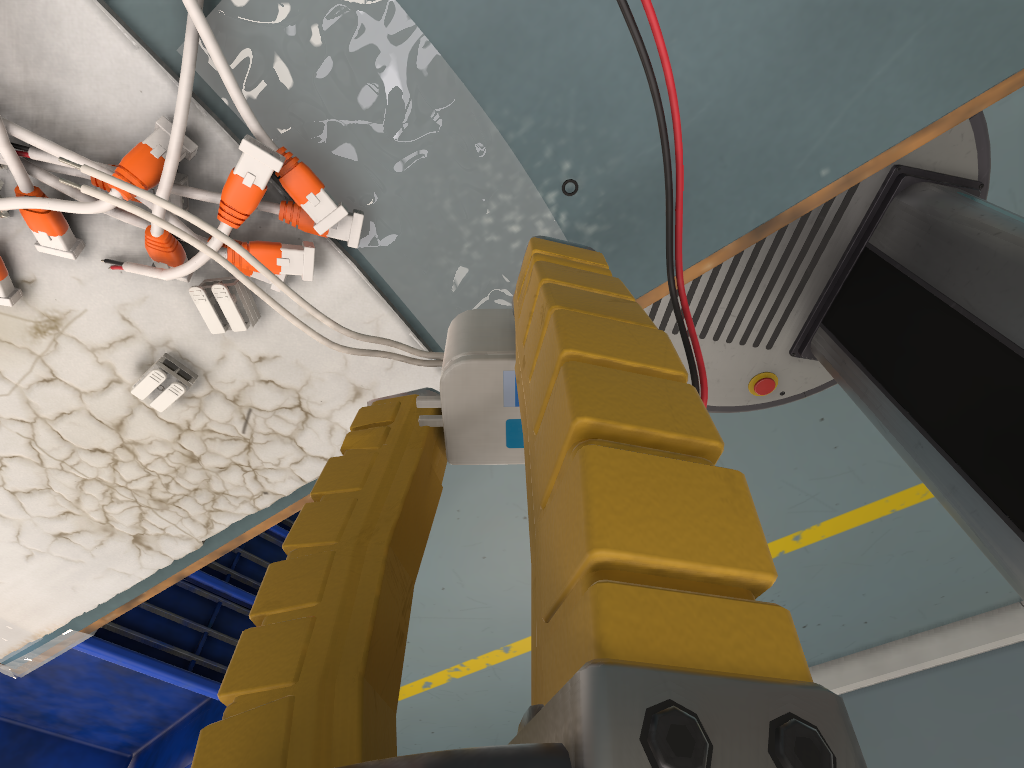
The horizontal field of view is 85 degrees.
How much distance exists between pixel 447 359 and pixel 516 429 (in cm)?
2.3

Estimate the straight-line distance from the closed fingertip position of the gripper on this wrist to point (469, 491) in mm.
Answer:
1284

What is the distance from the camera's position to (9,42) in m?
0.184

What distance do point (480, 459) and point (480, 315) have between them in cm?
3.5

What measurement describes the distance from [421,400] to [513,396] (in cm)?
2.1

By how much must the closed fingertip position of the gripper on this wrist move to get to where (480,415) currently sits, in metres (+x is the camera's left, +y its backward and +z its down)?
(0.009, 0.013, 0.004)

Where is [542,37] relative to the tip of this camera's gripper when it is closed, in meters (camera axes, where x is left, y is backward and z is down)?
(-0.009, -0.050, -0.122)

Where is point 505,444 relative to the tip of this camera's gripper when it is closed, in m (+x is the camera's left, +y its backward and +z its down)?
(0.003, 0.008, 0.011)

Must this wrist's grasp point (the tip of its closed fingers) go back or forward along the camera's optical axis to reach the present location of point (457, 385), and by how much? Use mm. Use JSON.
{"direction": "back", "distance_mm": 18}

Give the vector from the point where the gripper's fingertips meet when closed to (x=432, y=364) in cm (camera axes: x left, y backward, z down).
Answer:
(2.1, 0.8, -0.8)

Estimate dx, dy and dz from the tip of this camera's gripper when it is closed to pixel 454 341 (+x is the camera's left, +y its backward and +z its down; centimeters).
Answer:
(1.5, 1.2, -1.3)

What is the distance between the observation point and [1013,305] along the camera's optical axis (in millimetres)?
546

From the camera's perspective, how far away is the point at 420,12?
0.186 meters

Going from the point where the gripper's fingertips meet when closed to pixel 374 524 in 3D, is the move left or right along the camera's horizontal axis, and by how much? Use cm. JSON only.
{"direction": "left", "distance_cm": 2.9}

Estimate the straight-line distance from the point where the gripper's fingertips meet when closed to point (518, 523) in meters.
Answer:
1.372

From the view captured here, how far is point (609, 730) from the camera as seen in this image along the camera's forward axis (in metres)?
0.035

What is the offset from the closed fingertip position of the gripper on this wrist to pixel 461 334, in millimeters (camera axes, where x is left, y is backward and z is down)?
(14, 11, -15)

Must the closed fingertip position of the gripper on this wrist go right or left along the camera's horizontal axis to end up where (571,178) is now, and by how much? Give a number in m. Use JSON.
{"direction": "right", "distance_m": 0.021}

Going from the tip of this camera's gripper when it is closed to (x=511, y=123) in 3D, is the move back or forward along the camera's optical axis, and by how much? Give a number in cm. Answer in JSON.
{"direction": "forward", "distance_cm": 6.5}

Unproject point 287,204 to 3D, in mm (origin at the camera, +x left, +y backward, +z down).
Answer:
(85, -211, -68)
